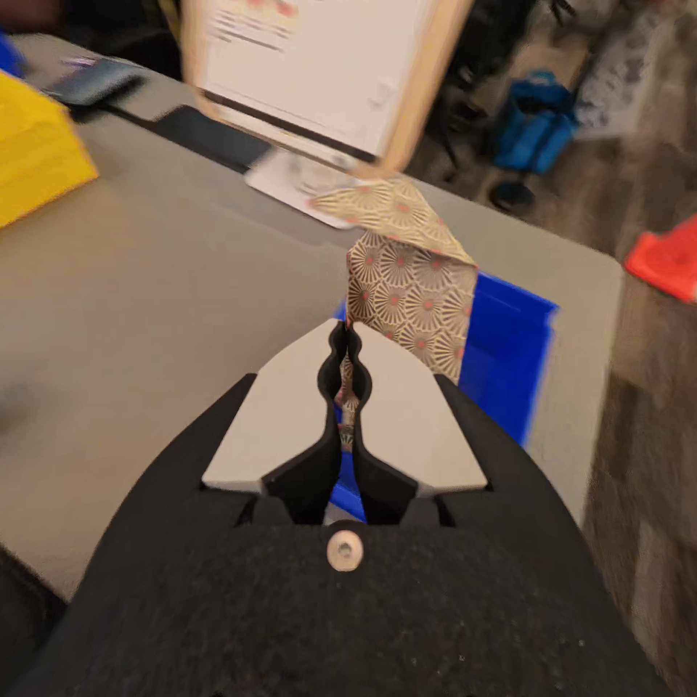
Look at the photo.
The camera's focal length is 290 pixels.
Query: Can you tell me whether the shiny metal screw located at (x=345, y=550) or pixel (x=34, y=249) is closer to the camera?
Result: The shiny metal screw located at (x=345, y=550)
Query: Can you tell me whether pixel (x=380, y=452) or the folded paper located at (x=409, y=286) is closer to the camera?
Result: Pixel (x=380, y=452)
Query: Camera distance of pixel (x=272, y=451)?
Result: 7.0 centimeters
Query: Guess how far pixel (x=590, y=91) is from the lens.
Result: 158.7 centimeters
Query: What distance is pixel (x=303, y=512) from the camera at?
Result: 31.0 centimeters
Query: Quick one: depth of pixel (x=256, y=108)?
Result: 39.9 centimeters
